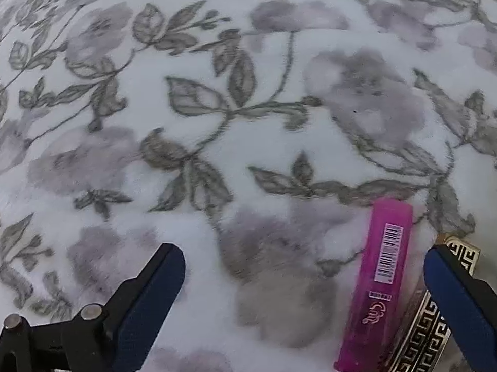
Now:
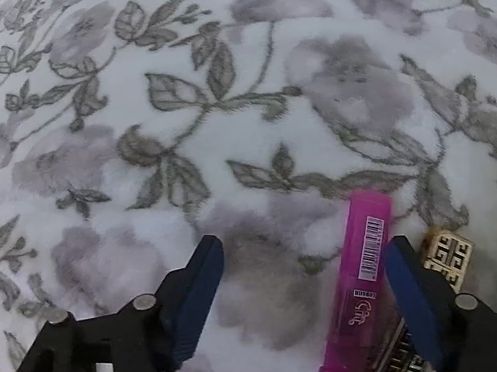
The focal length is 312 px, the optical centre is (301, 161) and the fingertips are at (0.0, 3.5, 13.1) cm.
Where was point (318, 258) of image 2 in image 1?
[335, 261]
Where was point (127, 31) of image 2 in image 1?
[145, 33]
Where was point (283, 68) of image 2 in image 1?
[302, 78]
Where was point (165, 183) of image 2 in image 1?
[188, 187]
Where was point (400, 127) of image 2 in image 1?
[412, 139]
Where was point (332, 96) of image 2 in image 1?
[350, 107]
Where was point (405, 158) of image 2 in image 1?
[417, 169]
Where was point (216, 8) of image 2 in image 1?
[235, 15]
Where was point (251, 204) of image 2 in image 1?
[273, 209]
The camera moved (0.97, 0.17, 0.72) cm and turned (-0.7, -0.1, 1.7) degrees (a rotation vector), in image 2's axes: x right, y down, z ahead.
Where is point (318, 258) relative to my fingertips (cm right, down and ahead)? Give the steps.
Same point in image 1: (335, 261)
Lens distortion: small
With the camera's turn undone = (335, 261) rotated by (0.7, 0.1, -1.7) degrees = (338, 256)
Shift in x = 338 - 318 = 20 px
Pixels from centre = 338 - 301 = 37 px
Depth = (focal length * move right - pixels from centre * move ahead) / shift = (312 * 0.97 - 37 * 0.72) / 20 = (302.64 - 26.64) / 20 = 276 / 20 = 13.8 cm
Right of the camera = (x - centre x) * depth / focal length = (318 - 301) * 13.8 / 312 = 0.8 cm
Down from the camera = (y - centre y) * depth / focal length = (258 - 161) * 13.8 / 312 = 4.3 cm
Offset = (right, down, depth) - fingertips = (0.8, 4.3, 13.8) - (0.0, 3.5, 13.1) = (0.8, 0.8, 0.7) cm
Between the fingers? maybe
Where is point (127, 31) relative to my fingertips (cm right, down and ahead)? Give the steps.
Same point in image 1: (145, 33)
Lens distortion: too large to triangulate
Depth by eye ~ 18.4 cm
Right of the camera ~ -12.5 cm
Down from the camera ~ -9.4 cm
Offset = (right, down, depth) - fingertips = (-12.5, -9.4, 18.4) - (0.0, 3.5, 13.1) = (-12.5, -12.9, 5.3) cm
Between the fingers? no
